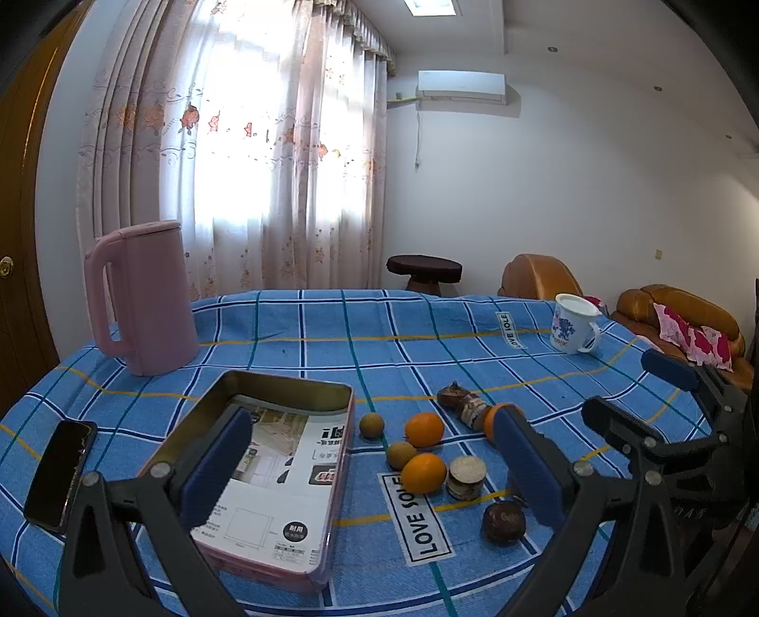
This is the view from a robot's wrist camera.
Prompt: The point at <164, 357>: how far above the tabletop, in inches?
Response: 0.8 inches

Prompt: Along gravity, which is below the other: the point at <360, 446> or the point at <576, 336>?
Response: The point at <360, 446>

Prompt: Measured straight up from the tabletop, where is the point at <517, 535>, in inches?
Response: 0.6 inches

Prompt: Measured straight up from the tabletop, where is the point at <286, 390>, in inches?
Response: 1.1 inches

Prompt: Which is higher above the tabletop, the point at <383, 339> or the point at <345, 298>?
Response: The point at <345, 298>

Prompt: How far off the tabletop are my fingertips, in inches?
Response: 5.2 inches

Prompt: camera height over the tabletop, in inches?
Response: 8.5 inches

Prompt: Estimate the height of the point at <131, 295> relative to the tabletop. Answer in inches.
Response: 4.7 inches

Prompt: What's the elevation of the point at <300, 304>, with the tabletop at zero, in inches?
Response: 1.8 inches

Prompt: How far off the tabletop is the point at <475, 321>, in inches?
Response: 1.0 inches

